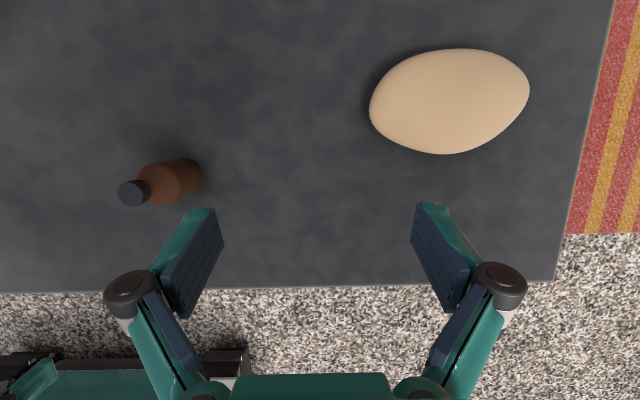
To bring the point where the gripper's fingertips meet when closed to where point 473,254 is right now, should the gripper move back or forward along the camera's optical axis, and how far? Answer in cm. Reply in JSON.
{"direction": "back", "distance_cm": 3.8}

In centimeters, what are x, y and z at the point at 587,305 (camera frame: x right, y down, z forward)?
(53.2, 21.0, 53.6)

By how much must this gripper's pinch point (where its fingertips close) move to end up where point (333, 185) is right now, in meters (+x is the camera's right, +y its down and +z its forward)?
(0.023, -0.035, 0.288)

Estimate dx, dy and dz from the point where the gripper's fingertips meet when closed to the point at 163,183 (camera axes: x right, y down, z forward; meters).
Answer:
(-0.188, -0.032, 0.191)

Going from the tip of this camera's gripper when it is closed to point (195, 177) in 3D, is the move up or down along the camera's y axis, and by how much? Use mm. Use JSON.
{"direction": "up", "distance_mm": 45}

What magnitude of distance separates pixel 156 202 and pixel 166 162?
5.5cm

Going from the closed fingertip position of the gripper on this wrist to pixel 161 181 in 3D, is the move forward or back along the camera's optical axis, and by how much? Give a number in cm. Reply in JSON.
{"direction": "forward", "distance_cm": 19.0}

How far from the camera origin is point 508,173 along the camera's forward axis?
419 mm

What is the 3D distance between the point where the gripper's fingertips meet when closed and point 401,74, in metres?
0.294

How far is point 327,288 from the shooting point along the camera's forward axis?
527 millimetres

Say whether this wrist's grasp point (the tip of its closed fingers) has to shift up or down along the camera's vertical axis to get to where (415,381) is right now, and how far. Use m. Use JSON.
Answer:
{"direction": "down", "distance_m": 0.030}

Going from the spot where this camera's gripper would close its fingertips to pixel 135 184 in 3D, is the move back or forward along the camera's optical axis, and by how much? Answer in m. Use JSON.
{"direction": "forward", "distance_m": 0.156}

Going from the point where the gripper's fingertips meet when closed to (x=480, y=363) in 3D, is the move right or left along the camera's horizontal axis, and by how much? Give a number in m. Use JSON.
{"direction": "right", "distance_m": 0.046}

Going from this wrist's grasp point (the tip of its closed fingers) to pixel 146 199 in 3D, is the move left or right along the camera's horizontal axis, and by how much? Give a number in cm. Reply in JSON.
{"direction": "left", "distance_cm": 19.4}

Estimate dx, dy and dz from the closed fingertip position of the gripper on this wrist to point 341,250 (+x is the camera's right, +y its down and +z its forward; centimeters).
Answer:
(3.8, 7.3, 31.7)

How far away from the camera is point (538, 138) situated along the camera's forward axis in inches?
15.95

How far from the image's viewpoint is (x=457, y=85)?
344 millimetres

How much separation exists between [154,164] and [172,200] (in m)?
0.049

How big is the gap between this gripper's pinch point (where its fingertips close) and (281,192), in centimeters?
29.8

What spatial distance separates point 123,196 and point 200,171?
124 mm
